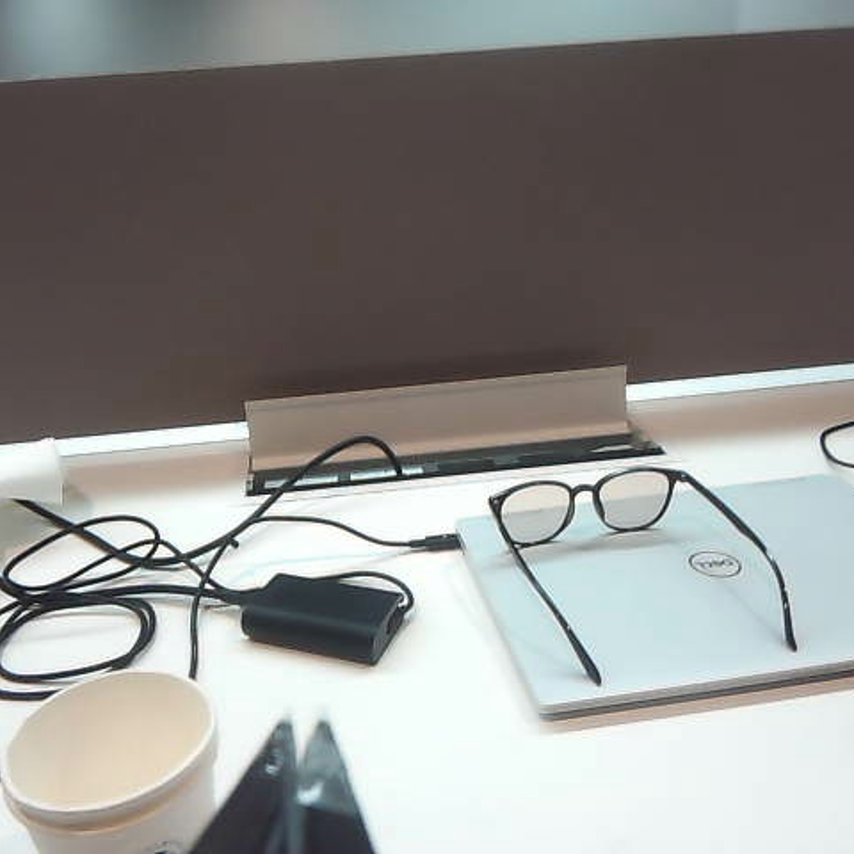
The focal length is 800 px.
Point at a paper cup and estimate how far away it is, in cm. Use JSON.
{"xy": [111, 769], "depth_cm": 31.3}
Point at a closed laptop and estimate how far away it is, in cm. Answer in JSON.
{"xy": [705, 595], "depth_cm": 49.5}
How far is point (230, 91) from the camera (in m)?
0.702
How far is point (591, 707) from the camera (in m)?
0.419
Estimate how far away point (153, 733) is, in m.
0.319
